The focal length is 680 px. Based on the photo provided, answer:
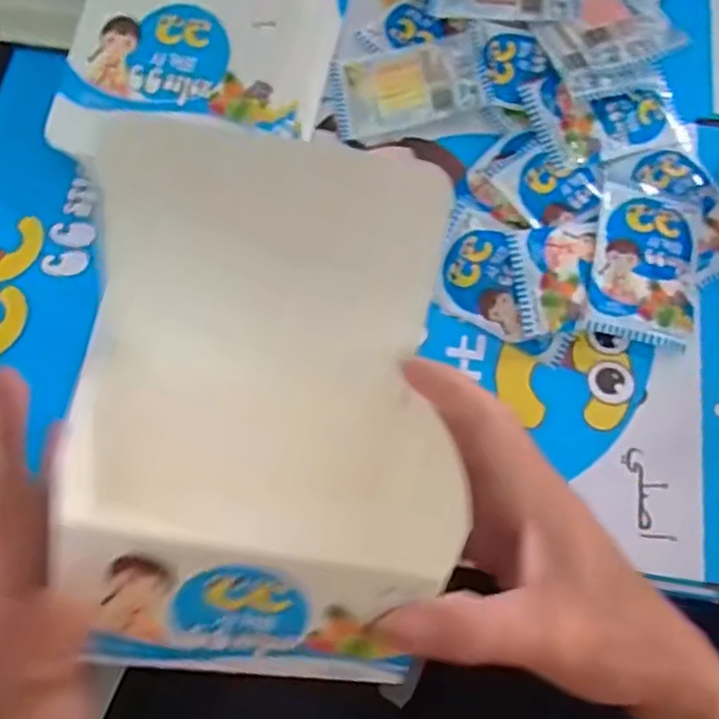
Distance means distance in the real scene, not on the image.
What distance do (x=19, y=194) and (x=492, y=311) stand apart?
0.310 metres

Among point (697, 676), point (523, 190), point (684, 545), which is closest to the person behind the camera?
point (697, 676)

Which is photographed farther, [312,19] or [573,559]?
[312,19]

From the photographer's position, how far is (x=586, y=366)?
1.348 ft

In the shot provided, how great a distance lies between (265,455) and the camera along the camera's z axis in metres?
0.332

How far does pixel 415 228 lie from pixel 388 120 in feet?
0.436

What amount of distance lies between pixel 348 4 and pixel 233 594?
1.391ft

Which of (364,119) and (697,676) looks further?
(364,119)

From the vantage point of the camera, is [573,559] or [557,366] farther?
[557,366]

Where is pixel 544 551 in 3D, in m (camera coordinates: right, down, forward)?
(0.074, 0.076, 0.272)

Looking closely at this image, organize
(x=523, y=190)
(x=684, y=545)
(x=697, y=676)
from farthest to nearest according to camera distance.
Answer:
(x=523, y=190) → (x=684, y=545) → (x=697, y=676)

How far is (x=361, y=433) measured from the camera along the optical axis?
1.121 ft

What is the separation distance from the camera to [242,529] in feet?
1.048

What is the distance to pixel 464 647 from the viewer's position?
248mm

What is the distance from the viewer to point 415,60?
468mm

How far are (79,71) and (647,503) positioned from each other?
1.426 ft

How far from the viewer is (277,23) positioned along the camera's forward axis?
16.84 inches

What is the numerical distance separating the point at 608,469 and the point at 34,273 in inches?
14.42

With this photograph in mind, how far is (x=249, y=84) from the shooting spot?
42.7 centimetres

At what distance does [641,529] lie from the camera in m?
0.380

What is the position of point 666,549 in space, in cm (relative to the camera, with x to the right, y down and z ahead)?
(16.9, 10.4, 37.6)

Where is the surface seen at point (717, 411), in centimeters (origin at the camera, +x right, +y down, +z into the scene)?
(21.1, 3.1, 40.4)

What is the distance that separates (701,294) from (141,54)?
381mm
